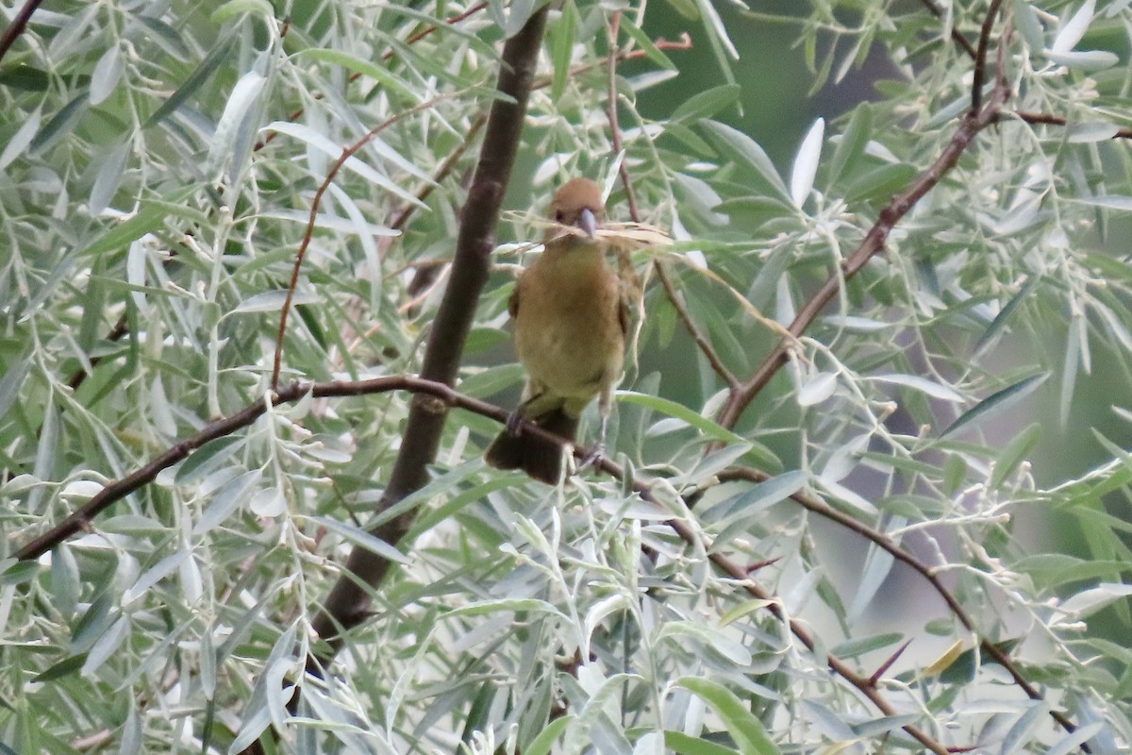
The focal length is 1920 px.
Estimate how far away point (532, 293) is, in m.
0.951
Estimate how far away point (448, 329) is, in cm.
72.5
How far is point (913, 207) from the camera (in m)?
0.775
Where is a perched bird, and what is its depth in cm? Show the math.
Position in the image: (564, 336)
Opposite edges: (541, 478), (589, 180)
Span in pixels = √((589 − 541)² + (478 − 180)²) = 302 px
Physical span ≈ 14.9 cm
Distance = focal length × physical span / span in pixels = 1920 × 14.9 / 302 = 94.7 cm
